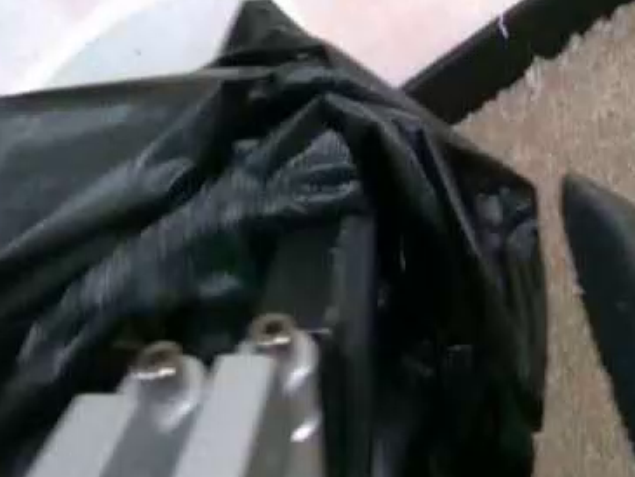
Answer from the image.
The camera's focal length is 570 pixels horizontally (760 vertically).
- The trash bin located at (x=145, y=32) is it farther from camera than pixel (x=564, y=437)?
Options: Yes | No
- No
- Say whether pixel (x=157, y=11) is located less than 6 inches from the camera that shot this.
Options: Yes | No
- No
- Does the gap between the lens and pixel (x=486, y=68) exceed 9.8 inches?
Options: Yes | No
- Yes
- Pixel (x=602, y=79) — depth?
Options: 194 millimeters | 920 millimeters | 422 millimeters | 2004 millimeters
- 422 millimeters
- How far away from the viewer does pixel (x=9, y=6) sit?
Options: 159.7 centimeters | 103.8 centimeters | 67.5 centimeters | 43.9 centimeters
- 43.9 centimeters
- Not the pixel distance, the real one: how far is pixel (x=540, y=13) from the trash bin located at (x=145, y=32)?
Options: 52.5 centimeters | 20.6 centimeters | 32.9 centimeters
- 32.9 centimeters
